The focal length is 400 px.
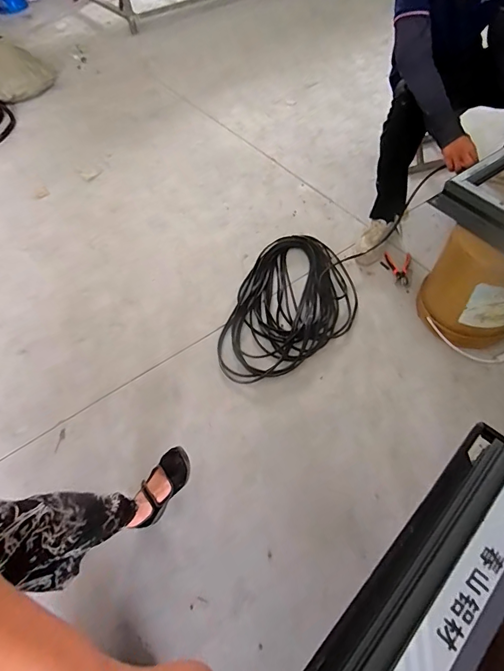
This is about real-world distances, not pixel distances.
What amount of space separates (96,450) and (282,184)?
1.348m

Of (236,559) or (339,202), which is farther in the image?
(339,202)

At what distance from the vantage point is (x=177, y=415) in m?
1.268

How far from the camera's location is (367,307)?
55.22 inches

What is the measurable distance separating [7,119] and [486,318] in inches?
106.03

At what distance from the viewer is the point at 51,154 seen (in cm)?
209.8

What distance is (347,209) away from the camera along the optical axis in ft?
5.422

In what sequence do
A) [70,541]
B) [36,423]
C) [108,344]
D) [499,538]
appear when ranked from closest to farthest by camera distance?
[499,538] → [70,541] → [36,423] → [108,344]

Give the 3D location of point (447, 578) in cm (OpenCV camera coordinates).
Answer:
(13.6, 16.8, 28.2)

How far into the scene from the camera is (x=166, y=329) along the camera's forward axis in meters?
1.445

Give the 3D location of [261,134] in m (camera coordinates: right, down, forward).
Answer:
(0.049, -1.056, 2.056)

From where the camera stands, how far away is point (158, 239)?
173.2cm

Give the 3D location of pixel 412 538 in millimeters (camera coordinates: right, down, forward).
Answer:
(138, 174, 349)

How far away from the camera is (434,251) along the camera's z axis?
155.3cm

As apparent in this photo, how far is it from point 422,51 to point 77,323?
4.696ft

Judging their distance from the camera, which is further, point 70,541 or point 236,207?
point 236,207

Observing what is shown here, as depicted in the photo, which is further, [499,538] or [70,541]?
[70,541]

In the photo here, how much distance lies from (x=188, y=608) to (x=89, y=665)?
835 millimetres

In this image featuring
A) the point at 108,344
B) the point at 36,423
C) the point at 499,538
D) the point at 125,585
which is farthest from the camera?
the point at 108,344

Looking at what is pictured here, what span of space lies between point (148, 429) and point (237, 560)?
0.454 meters

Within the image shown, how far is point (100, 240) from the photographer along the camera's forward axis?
1738 millimetres

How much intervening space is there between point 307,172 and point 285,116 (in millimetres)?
577

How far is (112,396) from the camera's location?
1.315m
